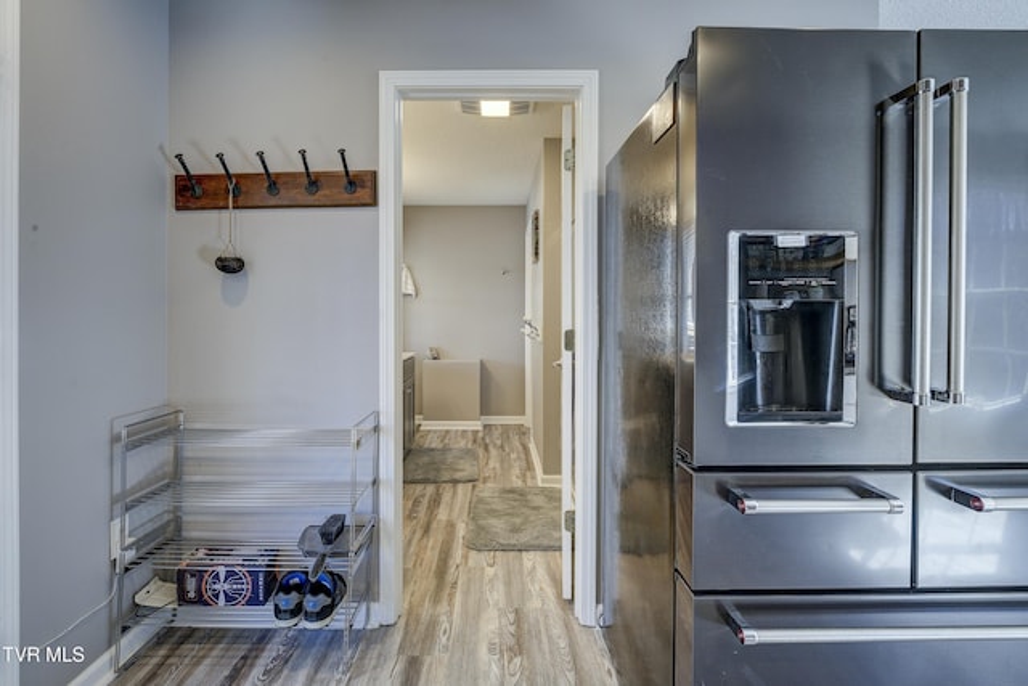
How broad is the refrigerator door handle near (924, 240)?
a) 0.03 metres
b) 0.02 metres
a
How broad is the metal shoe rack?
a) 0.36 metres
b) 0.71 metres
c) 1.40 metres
b
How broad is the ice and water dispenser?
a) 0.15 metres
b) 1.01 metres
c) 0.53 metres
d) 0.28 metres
d
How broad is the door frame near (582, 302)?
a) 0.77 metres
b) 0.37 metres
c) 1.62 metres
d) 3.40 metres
a
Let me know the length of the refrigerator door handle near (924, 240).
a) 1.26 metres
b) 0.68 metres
b
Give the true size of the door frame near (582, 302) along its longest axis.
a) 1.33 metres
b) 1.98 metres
b
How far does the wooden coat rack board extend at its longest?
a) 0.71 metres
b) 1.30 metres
a
